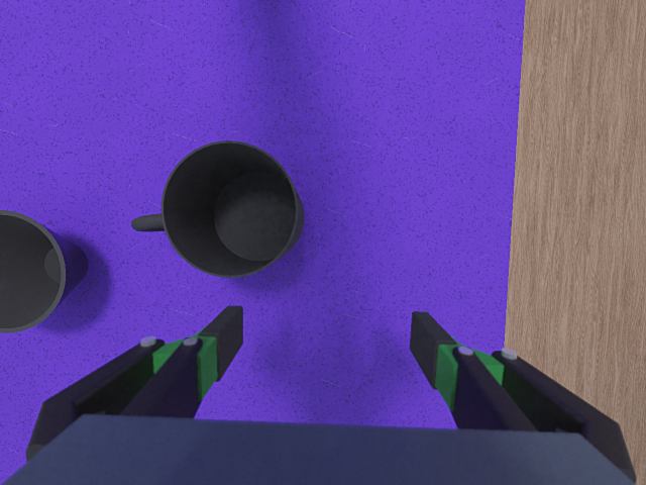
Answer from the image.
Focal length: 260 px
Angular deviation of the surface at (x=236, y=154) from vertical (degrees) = 0
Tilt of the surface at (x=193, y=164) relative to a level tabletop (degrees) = 90
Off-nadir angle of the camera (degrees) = 2
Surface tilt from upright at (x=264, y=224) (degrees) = 90
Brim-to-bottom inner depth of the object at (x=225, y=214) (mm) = 78
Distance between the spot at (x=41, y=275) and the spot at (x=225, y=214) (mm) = 181
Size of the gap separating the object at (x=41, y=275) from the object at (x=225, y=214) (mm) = 60
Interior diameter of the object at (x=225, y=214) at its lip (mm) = 85
